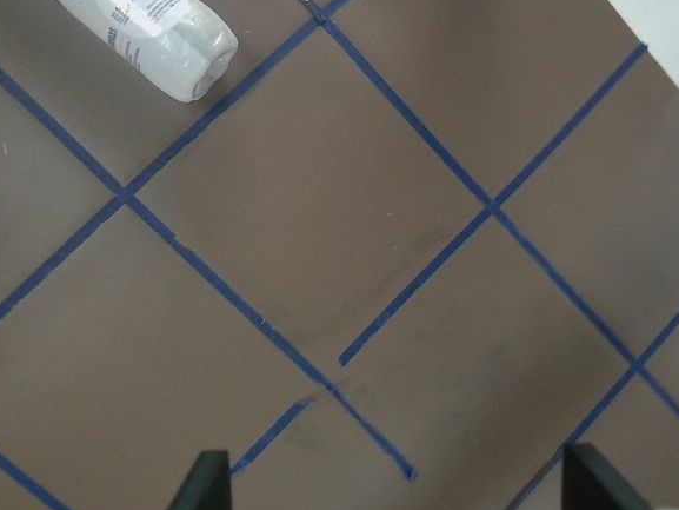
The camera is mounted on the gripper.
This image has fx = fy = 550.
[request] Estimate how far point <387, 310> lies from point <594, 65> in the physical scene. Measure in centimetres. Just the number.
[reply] 32.0
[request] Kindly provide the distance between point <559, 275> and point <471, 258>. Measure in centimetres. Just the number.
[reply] 9.6
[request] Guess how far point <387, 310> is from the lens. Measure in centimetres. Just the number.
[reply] 52.1
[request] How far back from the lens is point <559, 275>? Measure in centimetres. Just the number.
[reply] 54.6
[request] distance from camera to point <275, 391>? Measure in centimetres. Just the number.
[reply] 50.7
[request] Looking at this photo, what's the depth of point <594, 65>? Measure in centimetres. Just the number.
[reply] 54.2
